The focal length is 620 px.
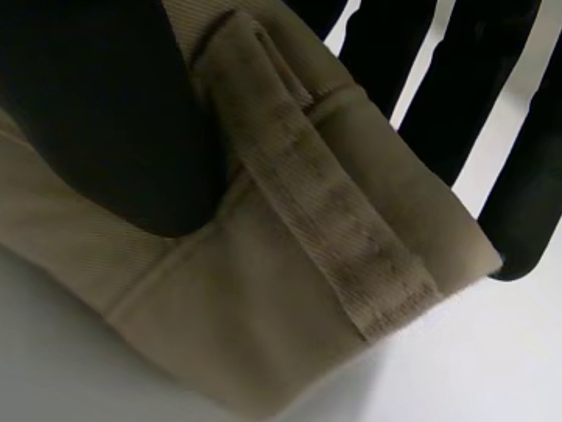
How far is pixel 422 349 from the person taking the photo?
0.23 m

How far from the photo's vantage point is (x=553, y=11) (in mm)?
603

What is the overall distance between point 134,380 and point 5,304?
0.114 ft

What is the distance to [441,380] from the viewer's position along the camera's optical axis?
22.2cm

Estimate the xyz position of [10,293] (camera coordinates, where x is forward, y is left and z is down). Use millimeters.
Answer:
(147, 64, 20)

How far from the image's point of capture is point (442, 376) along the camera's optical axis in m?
0.22

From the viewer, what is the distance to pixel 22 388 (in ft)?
0.44

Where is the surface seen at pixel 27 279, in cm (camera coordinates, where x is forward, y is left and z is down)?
(15.2, 6.2, 1.7)

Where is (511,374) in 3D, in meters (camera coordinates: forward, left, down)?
(0.253, -0.099, 0.070)

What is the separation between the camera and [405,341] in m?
0.23

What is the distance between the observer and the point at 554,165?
0.12 meters

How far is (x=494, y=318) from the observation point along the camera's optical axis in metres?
0.28

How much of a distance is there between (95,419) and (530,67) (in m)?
0.61

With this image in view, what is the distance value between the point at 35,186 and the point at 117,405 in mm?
54

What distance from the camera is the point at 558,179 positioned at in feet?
0.41
